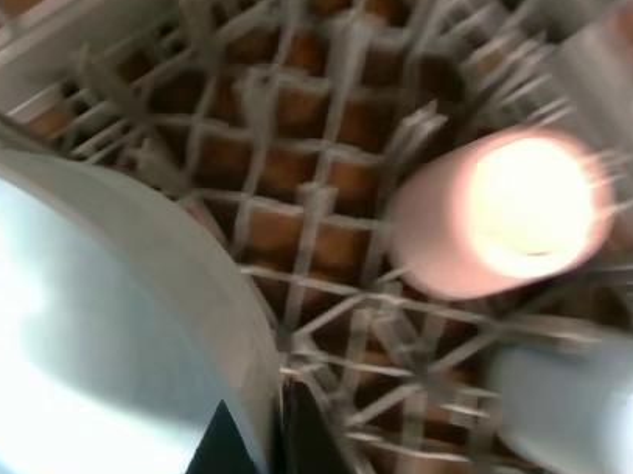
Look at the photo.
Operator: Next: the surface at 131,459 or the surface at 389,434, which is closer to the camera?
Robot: the surface at 131,459
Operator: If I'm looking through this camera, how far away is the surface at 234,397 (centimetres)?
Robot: roughly 7.3 centimeters
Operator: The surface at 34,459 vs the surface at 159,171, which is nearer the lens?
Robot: the surface at 34,459
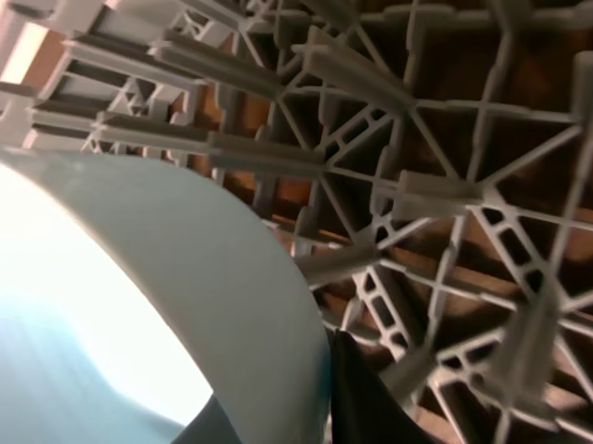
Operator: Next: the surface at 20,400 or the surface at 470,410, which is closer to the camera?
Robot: the surface at 20,400
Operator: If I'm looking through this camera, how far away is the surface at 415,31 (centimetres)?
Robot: roughly 17.4 centimeters
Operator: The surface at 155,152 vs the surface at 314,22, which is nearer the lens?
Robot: the surface at 314,22
